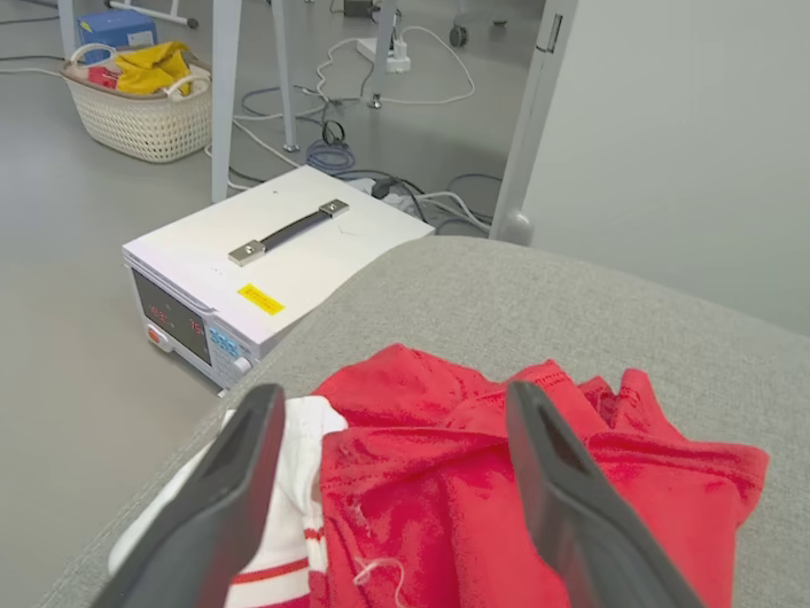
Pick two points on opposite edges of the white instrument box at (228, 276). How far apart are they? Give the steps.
True size ~ 37.1 cm
Endpoints: (147, 340), (349, 183)
Apparent size = sqrt((349 - 147)**2 + (340 - 183)**2) = 256 px
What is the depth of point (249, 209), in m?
0.774
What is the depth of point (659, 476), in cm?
22.4
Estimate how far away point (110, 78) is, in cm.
116.6
